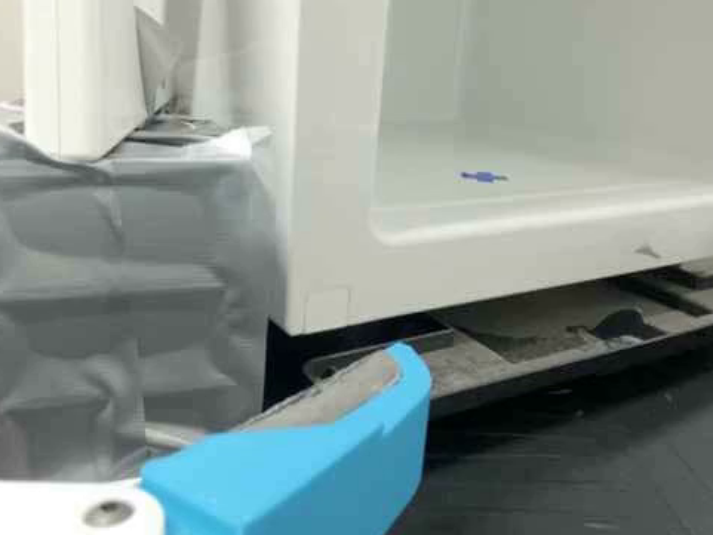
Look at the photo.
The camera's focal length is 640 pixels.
measured depth of the surface at (x=307, y=14) (meters) = 0.201
farther from lens, the surface at (x=463, y=15) or the surface at (x=347, y=319) = surface at (x=463, y=15)
the surface at (x=156, y=255) depth (meters) = 0.192
